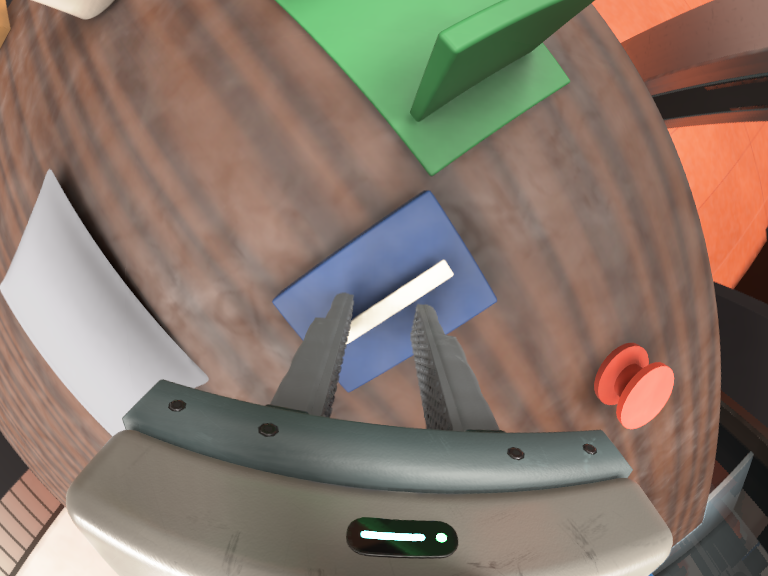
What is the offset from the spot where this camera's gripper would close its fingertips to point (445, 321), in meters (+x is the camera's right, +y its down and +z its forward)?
(0.043, 0.005, 0.015)

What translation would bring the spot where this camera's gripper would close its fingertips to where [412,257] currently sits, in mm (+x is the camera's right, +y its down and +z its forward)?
(19, -38, 2)

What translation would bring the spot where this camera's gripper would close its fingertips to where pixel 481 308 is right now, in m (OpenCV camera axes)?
(0.068, -0.004, 0.012)

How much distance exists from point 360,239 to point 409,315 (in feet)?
0.199

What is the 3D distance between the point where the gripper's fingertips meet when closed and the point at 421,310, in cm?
2.7

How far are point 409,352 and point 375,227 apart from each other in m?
0.090

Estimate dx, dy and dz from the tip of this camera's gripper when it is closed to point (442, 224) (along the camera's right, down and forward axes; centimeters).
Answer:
(3.8, -5.8, -0.4)

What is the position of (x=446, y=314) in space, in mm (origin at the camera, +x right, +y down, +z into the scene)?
(43, 18, 221)

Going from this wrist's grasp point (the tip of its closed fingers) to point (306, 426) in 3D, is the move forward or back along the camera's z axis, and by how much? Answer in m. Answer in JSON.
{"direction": "back", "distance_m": 0.138}

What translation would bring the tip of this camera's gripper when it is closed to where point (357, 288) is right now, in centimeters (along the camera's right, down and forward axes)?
(-1.7, -1.8, 0.8)

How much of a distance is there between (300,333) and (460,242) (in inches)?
4.93

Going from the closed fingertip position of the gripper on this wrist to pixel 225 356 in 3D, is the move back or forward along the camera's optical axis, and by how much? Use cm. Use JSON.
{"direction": "forward", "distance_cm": 4.8}

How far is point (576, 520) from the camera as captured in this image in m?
0.047

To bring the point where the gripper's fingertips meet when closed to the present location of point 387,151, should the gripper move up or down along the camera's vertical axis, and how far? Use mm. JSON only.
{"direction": "up", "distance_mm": 111}

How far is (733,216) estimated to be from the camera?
0.979m

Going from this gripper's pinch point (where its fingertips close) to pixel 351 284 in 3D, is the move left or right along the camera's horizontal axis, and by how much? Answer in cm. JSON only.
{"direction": "left", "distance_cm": 2.1}

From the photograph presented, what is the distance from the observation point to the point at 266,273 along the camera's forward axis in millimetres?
235

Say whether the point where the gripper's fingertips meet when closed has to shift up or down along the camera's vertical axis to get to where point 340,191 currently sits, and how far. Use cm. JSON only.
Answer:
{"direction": "up", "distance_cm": 8.4}

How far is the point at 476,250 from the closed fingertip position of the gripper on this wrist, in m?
0.084

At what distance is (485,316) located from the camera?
24.5 cm
